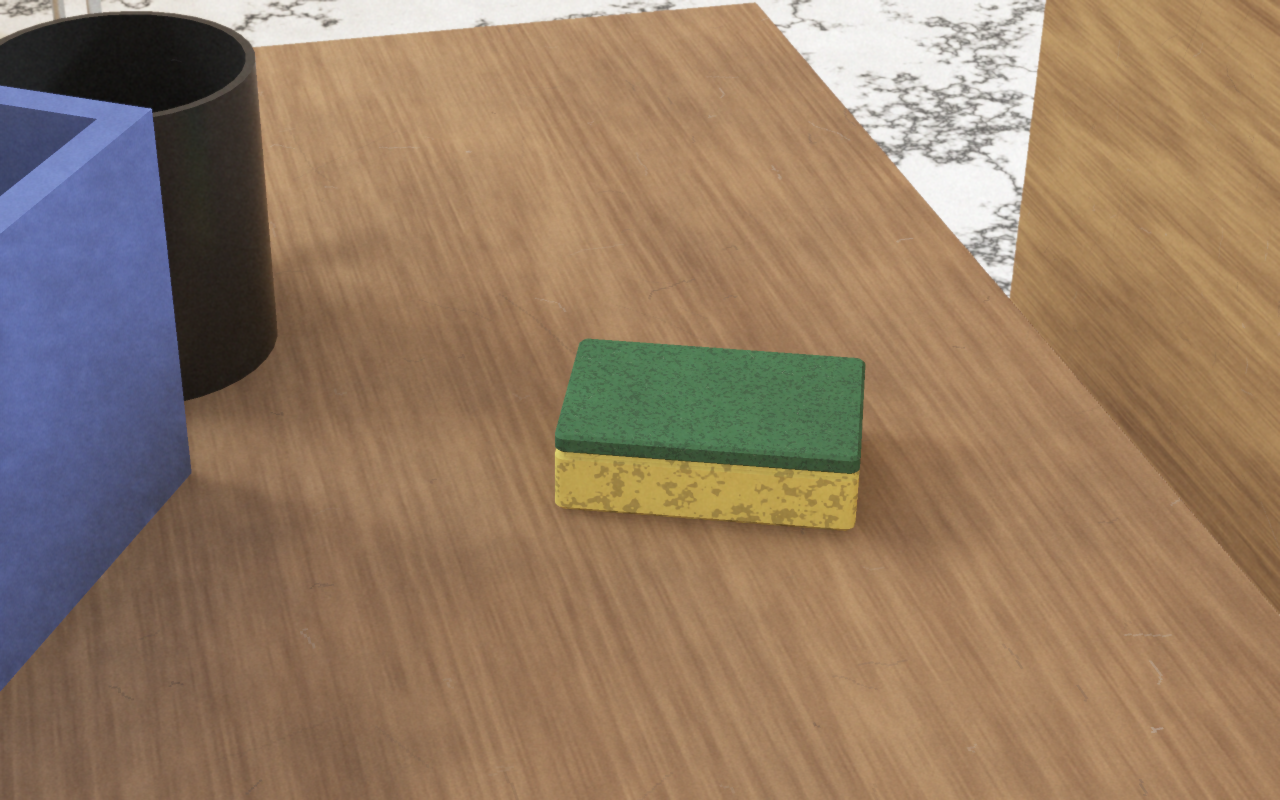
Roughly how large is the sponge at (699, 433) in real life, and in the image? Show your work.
Physical span ≈ 8.9 cm
Edges: (557, 423), (860, 445)
Apparent span = √((860 − 557)² + (445 − 423)²) = 304 px
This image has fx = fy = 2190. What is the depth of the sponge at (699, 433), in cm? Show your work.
Distance from the camera = focal length × physical span ÷ apparent span = 2190 × 8.9 ÷ 304 = 64.1 cm
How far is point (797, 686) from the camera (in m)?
0.582
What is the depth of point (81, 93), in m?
0.721
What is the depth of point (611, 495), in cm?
64.4
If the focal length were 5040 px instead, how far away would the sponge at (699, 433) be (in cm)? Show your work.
Distance from the camera = focal length × physical span ÷ apparent span = 5040 × 8.9 ÷ 304 = 147.6 cm
